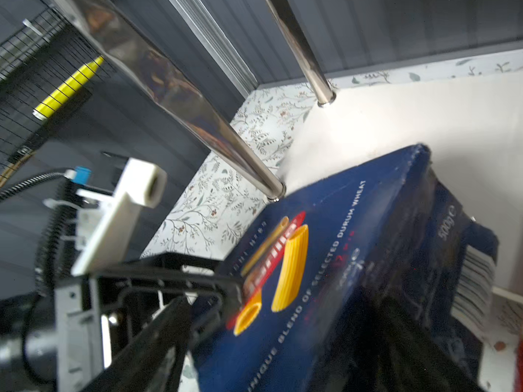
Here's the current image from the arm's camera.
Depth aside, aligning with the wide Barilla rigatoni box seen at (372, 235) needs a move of 4 centimeters right and 2 centimeters up.
